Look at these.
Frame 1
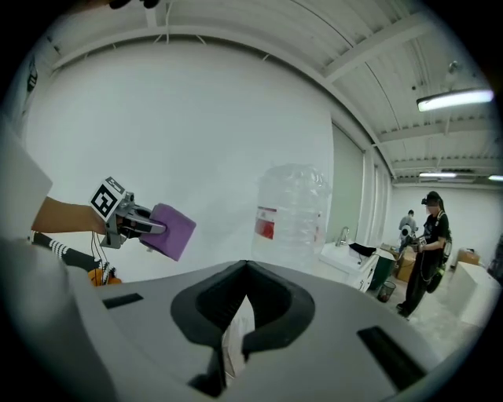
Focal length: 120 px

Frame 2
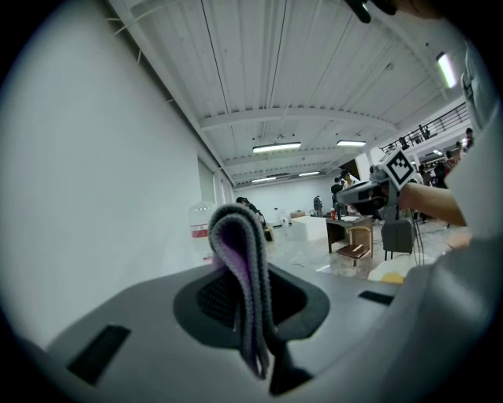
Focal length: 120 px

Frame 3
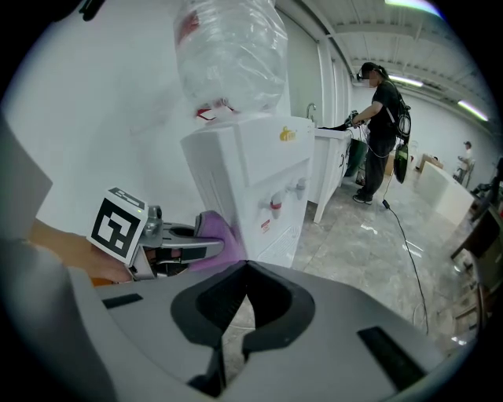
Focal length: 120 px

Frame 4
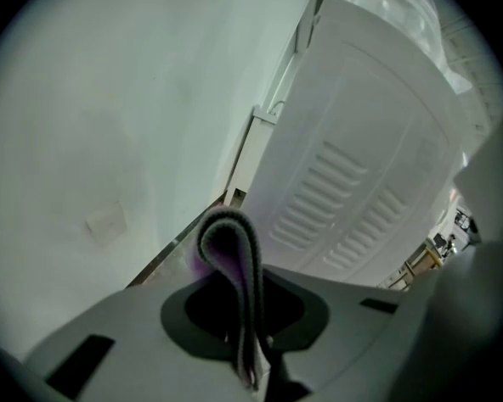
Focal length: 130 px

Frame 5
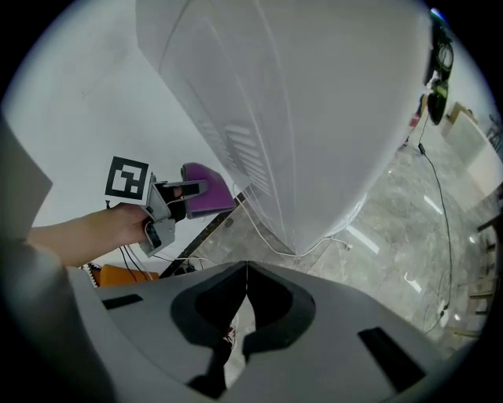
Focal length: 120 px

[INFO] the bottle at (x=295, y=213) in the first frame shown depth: 34 cm
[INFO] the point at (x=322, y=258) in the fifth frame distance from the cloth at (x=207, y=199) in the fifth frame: 62 cm
